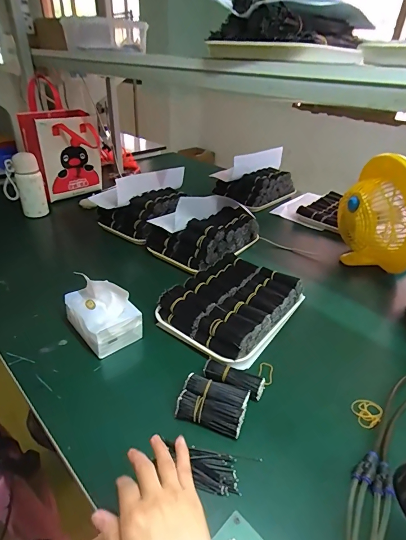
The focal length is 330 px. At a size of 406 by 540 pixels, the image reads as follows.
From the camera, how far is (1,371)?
4.795 ft

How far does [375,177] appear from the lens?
83.7 centimetres

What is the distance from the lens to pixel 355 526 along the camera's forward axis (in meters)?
0.395

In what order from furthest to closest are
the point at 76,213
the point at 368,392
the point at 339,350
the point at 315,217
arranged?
the point at 76,213, the point at 315,217, the point at 339,350, the point at 368,392

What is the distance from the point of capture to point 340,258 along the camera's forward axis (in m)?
0.958

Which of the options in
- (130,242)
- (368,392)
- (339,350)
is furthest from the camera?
(130,242)

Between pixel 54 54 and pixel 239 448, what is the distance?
1.093 m

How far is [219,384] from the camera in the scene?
0.539 m

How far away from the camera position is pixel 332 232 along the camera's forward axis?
3.430 feet

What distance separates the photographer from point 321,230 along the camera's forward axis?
43.03 inches

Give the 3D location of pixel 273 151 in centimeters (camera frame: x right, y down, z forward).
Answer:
(26.9, -45.5, 126.6)

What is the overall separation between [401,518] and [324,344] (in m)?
0.311

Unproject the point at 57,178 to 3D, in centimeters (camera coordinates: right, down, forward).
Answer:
(-51.7, -32.4, 116.7)

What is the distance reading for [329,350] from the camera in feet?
2.181

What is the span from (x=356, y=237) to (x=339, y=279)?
0.598 ft

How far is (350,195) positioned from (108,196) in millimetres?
695

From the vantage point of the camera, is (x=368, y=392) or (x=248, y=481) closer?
(x=248, y=481)

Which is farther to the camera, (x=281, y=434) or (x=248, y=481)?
(x=281, y=434)

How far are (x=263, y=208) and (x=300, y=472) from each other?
3.034 ft

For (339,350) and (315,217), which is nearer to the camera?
(339,350)

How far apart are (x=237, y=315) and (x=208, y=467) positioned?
27.5 cm

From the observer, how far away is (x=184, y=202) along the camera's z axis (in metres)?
0.803

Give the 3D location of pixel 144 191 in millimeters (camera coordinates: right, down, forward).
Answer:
(-183, -249, 1035)
